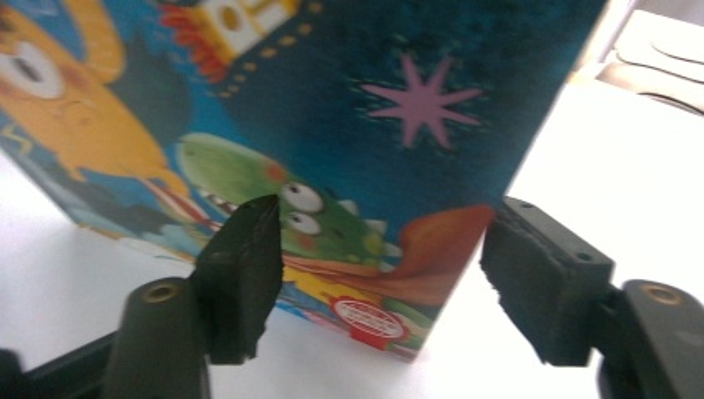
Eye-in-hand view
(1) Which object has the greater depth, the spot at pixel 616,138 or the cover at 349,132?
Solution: The spot at pixel 616,138 is deeper.
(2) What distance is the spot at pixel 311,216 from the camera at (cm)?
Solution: Roughly 10 centimeters.
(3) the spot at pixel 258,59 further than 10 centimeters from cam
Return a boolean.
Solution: False
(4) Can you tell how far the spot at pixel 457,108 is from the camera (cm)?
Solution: The spot at pixel 457,108 sits about 6 centimeters away.
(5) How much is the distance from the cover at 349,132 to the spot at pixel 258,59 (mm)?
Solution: Roughly 22 millimeters in a straight line.
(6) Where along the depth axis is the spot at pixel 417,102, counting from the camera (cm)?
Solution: It's roughly 6 centimeters from the lens.
